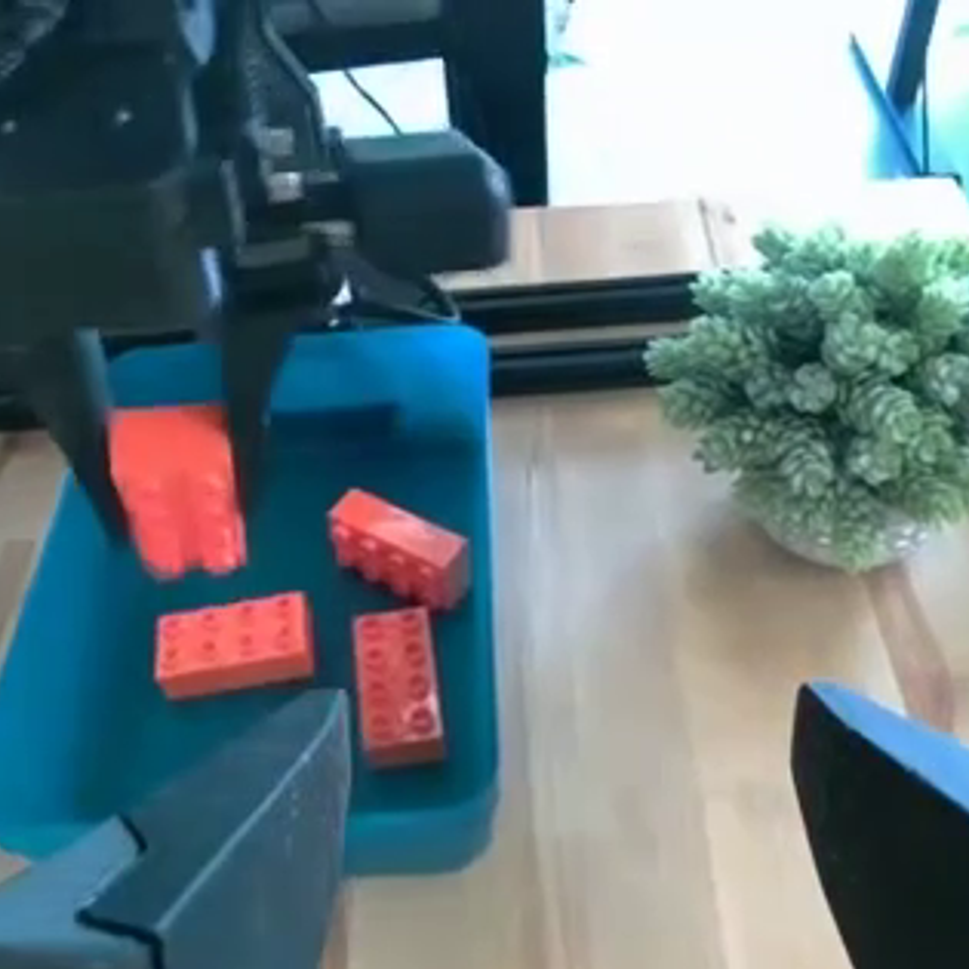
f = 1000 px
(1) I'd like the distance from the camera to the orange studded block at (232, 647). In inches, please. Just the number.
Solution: 17
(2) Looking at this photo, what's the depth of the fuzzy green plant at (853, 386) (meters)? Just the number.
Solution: 0.37
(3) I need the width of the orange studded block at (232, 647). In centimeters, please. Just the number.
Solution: 3
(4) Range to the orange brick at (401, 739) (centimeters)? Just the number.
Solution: 39
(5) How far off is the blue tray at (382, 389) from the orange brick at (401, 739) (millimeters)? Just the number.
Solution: 201
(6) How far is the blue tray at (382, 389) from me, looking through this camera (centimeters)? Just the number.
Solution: 52
